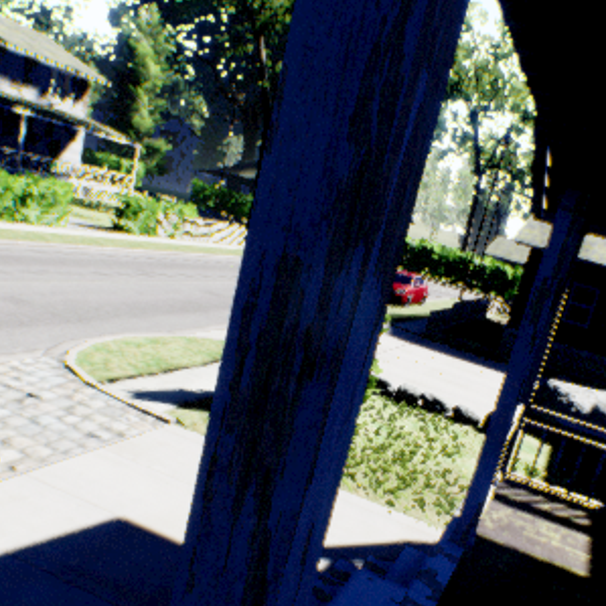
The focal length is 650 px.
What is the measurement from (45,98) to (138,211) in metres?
21.5

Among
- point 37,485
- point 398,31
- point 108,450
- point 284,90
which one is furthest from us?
point 108,450

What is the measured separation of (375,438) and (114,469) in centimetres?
501

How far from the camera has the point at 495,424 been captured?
5726 millimetres

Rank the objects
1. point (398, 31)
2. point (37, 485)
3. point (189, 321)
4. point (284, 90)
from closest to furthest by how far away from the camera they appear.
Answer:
point (398, 31) → point (284, 90) → point (37, 485) → point (189, 321)

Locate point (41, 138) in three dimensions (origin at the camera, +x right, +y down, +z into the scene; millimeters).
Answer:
(-17727, -10956, 50382)

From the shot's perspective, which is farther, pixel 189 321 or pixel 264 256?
pixel 189 321

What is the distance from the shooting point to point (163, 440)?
381 inches

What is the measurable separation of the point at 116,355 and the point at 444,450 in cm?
654

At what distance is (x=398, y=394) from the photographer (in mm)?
14716

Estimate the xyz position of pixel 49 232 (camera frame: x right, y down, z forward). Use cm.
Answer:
(-953, -249, 2730)

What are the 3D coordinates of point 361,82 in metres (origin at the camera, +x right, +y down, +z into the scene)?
(0.09, -0.30, 0.95)

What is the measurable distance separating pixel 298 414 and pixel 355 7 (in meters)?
0.58

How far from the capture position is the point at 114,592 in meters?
5.95

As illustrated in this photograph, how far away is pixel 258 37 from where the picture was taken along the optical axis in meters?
41.4

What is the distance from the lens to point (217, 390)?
1.07 m

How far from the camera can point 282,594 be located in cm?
106

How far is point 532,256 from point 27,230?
759 inches

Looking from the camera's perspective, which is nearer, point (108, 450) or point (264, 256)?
point (264, 256)

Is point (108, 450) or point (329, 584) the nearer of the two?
point (329, 584)

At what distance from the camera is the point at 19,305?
51.0 ft

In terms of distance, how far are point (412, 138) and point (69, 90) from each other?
55.4 meters

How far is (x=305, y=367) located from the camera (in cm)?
100
